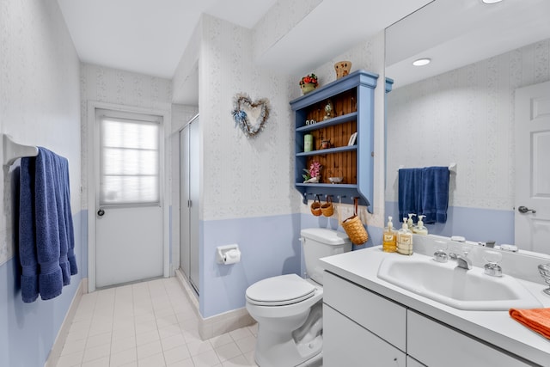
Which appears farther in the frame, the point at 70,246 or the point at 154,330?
the point at 154,330

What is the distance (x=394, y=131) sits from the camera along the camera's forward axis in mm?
1657

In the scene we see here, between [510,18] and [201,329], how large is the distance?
259 centimetres

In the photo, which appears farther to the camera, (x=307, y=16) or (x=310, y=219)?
(x=310, y=219)

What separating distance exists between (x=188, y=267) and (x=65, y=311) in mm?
1081

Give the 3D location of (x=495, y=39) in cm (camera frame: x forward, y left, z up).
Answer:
(119, -99, 65)

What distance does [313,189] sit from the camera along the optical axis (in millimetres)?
2354

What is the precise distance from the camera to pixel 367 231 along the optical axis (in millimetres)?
1830

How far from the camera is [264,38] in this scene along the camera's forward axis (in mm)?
2041

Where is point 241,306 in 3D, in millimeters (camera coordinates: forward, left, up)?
(2180, 273, -1014)

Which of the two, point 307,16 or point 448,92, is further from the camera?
point 307,16

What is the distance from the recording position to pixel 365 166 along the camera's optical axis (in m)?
1.75

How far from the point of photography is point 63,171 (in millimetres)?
1558

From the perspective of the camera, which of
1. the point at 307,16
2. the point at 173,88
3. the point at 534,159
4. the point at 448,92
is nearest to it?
the point at 534,159

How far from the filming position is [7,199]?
107 centimetres

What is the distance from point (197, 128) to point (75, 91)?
1.20m

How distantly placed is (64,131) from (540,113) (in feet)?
9.30

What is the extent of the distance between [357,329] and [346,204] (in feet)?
3.31

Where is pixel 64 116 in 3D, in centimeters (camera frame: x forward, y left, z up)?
(202, 161, 51)

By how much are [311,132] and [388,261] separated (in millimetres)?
1377

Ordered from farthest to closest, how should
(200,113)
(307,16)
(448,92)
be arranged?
1. (200,113)
2. (307,16)
3. (448,92)

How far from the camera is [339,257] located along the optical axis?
1447 mm

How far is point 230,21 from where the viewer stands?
2.09m
